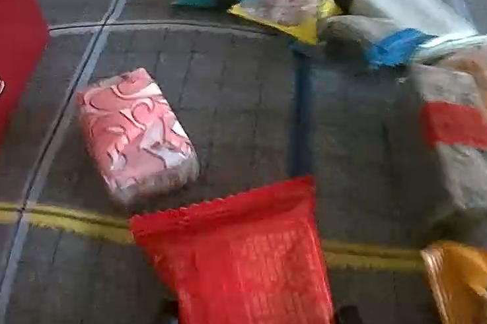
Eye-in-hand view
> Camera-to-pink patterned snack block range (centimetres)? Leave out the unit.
12.7
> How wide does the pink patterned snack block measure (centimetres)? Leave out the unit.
3.1
